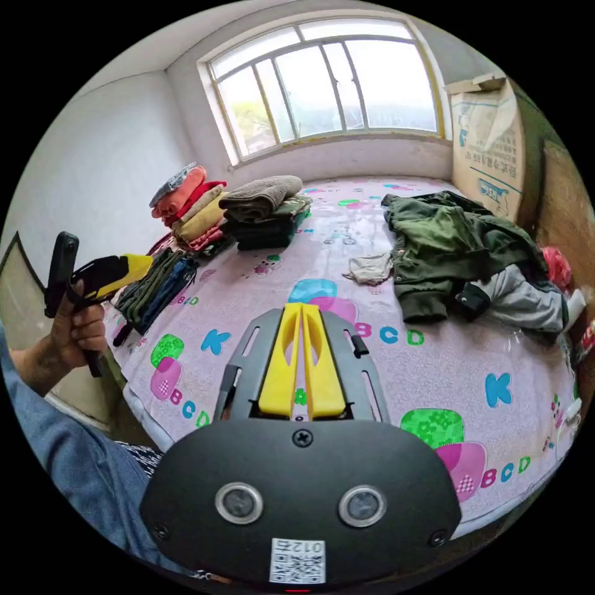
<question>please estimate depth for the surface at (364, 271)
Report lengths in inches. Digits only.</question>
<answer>22.5</answer>
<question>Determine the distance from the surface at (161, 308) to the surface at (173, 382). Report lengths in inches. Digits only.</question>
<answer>18.6</answer>
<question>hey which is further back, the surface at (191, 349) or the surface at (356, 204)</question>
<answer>surface at (356, 204)</answer>
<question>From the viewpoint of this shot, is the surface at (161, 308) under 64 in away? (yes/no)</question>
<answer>Yes</answer>
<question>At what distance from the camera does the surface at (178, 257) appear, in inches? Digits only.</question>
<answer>32.1</answer>
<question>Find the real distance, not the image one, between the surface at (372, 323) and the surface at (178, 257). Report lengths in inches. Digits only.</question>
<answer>39.3</answer>
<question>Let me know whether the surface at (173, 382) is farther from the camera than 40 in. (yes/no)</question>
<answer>No</answer>
